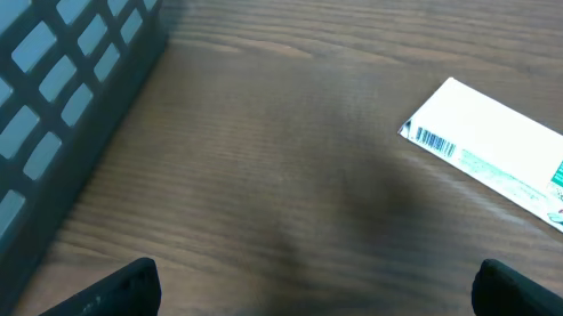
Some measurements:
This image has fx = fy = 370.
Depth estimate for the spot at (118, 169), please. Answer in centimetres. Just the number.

26.4

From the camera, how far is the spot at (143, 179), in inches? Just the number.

10.1

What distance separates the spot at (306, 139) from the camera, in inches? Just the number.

10.2

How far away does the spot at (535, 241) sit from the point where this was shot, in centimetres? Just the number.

20.2

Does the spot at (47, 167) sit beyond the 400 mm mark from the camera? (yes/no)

no

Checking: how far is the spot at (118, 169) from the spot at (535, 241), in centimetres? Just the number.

26.8

